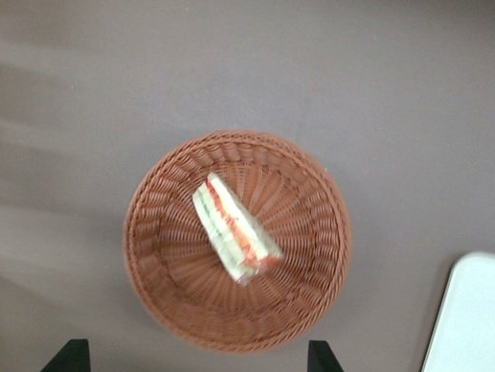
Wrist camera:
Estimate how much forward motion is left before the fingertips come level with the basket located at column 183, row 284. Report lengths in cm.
35.8
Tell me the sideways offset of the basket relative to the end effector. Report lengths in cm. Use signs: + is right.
-5.2
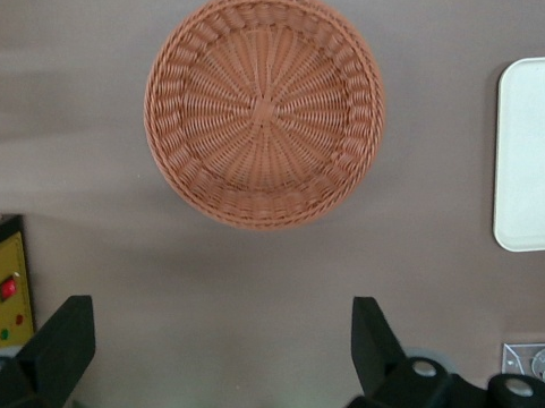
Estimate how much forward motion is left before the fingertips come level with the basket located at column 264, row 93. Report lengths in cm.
42.8
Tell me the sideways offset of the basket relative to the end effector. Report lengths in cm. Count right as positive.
2.2
